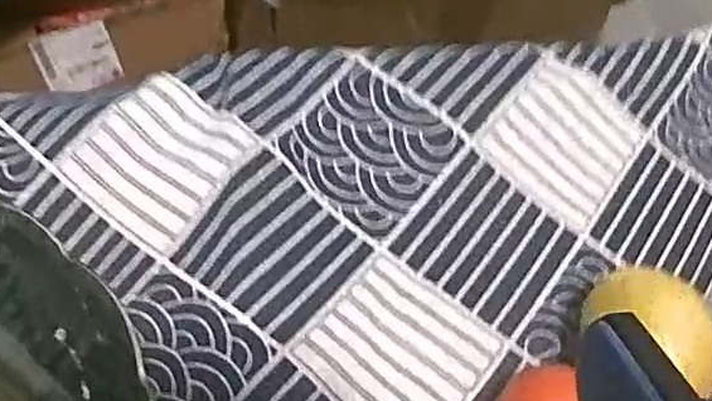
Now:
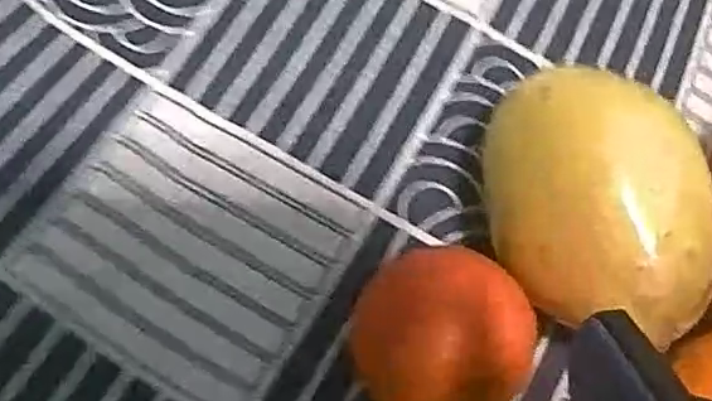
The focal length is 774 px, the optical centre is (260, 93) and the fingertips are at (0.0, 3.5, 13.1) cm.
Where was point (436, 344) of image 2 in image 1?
out of view
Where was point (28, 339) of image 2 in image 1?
[297, 398]
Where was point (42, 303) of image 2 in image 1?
[309, 376]
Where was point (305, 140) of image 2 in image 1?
[470, 296]
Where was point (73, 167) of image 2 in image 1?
[329, 294]
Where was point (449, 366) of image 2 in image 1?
out of view
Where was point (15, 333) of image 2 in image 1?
[290, 393]
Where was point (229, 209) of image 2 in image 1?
[422, 333]
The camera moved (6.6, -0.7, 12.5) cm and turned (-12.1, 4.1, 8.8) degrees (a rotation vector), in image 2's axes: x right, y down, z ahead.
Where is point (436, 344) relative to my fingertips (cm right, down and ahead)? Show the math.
Match in image 1: out of view, so can't triangulate
Depth by eye: about 16.2 cm
Right of the camera: about 3.9 cm
Down from the camera: about 5.5 cm
From the fingertips = (right, down, depth) - fingertips = (3.9, 5.5, 16.2) - (0.0, 3.5, 13.1) = (3.9, 2.0, 3.1) cm
Between the fingers? no
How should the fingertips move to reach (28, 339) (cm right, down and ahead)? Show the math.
Match in image 1: (297, 398)
Lens distortion: too large to triangulate
Depth by eye: about 18.2 cm
Right of the camera: about -5.8 cm
Down from the camera: about 6.2 cm
From the fingertips = (right, down, depth) - fingertips = (-5.8, 6.2, 18.2) - (0.0, 3.5, 13.1) = (-5.8, 2.7, 5.1) cm
Between the fingers? no
